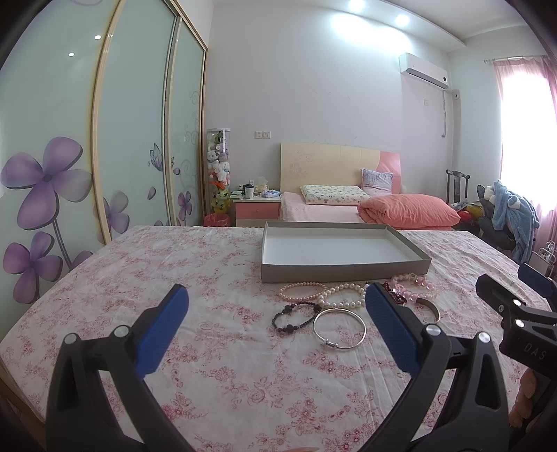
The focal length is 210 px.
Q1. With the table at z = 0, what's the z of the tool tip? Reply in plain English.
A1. I'd estimate 13 cm.

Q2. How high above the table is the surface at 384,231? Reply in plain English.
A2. Its height is 2 cm.

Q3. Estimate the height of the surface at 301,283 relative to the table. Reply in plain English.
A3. It's 0 cm up.

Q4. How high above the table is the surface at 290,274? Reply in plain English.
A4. Its height is 2 cm.

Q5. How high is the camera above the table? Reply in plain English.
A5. The camera is at 20 cm.

